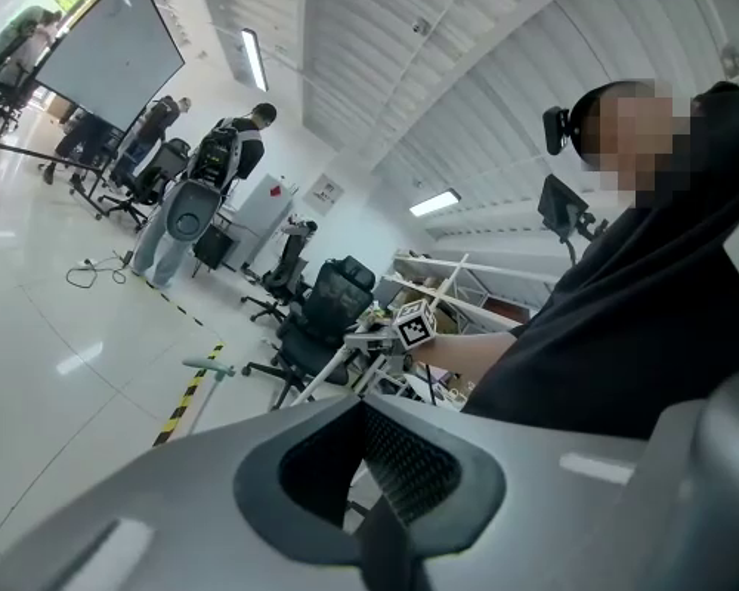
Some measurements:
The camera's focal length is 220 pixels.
the depth at the grip near <209, 367>?
A. 2.5 feet
B. 1.3 feet
B.
the depth at the surface at <423, 223>?
A. 14.6 feet
B. 8.3 feet
A.
the depth at the surface at <246, 247>?
A. 18.5 feet
B. 10.1 feet
B.
